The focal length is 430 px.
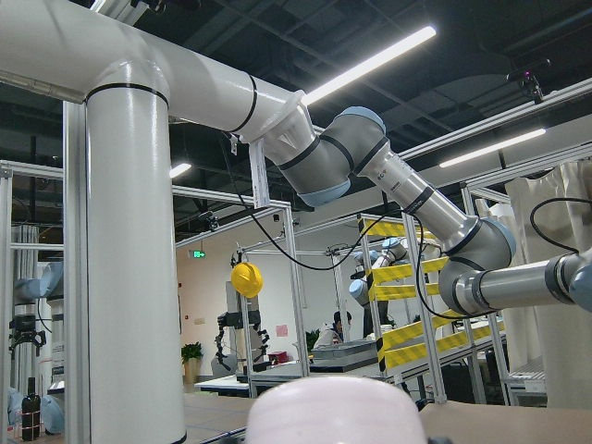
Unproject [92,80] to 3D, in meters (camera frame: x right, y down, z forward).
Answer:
(-0.302, -0.206, 0.629)

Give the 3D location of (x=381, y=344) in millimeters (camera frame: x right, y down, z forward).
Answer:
(479, 704, 2427)

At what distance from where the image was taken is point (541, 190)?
6.152 feet

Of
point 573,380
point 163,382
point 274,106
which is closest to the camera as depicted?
point 163,382

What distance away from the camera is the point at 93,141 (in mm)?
621

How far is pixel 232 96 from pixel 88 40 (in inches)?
10.05

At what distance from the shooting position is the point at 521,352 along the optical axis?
7.203 ft

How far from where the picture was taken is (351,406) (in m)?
0.142

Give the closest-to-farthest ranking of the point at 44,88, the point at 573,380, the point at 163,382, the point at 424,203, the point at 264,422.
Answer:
the point at 264,422 < the point at 163,382 < the point at 44,88 < the point at 424,203 < the point at 573,380

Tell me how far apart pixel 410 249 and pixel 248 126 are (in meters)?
1.020

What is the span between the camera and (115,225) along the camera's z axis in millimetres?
594

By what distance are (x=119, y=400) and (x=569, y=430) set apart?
109.1cm

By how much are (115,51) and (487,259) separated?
2.702 ft

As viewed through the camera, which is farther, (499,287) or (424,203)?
(424,203)

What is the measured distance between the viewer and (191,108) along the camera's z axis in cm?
74.6

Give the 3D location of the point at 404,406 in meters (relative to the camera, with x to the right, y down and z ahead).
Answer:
(0.038, 0.066, 0.153)

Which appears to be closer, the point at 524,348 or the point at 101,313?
the point at 101,313

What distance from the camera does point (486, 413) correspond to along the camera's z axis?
1303 millimetres

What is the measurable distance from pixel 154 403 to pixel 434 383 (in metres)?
1.222

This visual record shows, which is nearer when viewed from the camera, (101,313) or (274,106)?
(101,313)

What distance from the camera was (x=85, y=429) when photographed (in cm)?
68.2

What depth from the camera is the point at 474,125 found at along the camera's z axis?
1463mm

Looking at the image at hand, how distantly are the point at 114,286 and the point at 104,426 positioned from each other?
18.0 cm
